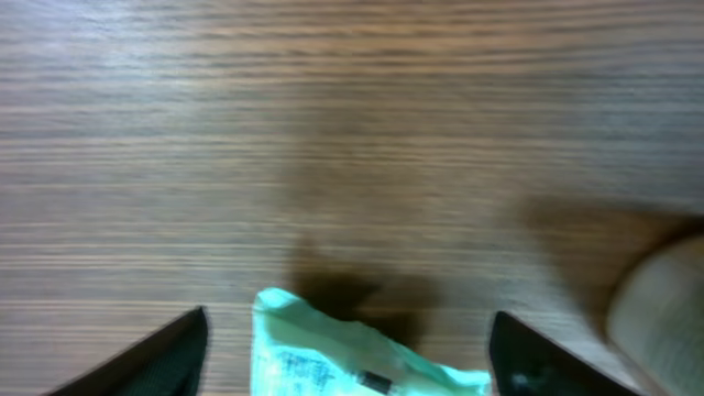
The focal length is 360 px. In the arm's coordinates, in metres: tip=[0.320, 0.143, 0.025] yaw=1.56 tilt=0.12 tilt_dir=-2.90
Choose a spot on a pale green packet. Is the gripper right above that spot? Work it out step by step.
Pale green packet: pixel (321, 355)
Spot straight below the gripper: (351, 262)
Error right in the picture ≈ -0.008 m
Error up in the picture ≈ -0.016 m
Picture right, in the arm's axes = (cos(yaw), sin(yaw)) = (cos(1.56), sin(1.56)) = (0.011, 1.000)
Picture up, in the arm's axes = (-sin(yaw), cos(yaw)) = (-1.000, 0.011)
Move = error right × picture right + error up × picture up = -0.008 × (0.011, 1.000) + (-0.016) × (-1.000, 0.011) = (0.016, -0.008) m
Target = tip + move = (0.320, 0.143) + (0.016, -0.008) = (0.336, 0.135) m
Length of the move = √(0.016² + (-0.008)²) = 0.018 m
Lined up (within 0.02 m)? 0.018 < 0.02, so yes
